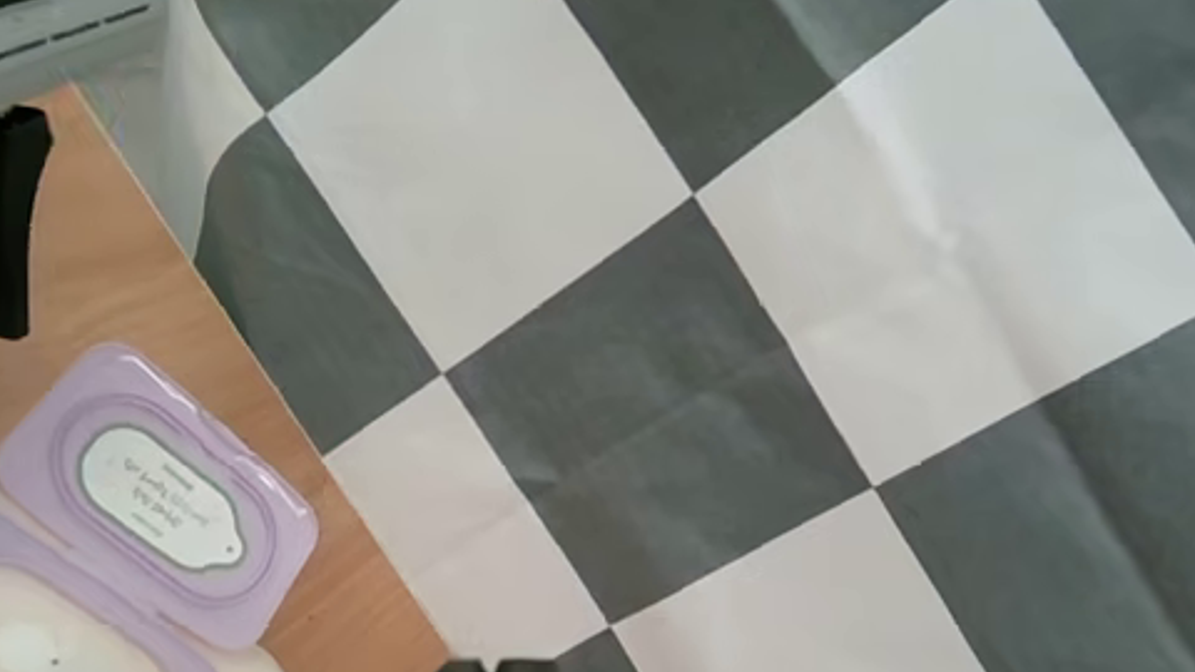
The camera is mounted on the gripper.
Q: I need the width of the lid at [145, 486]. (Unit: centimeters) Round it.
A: approximately 7 cm
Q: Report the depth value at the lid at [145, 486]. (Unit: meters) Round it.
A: approximately 0.34 m
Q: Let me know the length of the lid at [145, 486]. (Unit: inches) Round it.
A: approximately 4 in
